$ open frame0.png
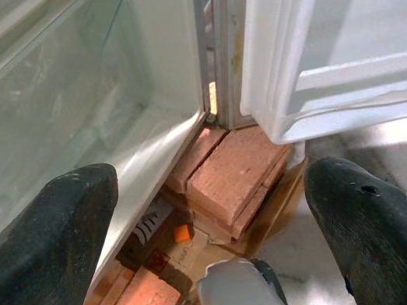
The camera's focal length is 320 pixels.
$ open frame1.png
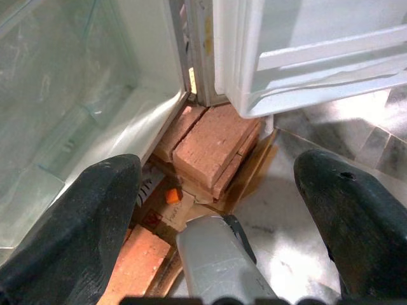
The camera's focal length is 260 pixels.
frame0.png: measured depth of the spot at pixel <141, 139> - 20 inches
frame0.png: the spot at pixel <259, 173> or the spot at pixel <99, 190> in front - the spot at pixel <99, 190>
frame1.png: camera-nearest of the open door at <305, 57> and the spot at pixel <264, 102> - the open door at <305, 57>
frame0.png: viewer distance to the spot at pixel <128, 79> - 19 inches
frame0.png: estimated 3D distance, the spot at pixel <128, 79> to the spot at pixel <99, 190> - 17 inches
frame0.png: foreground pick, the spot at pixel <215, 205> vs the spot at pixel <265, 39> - the spot at pixel <265, 39>
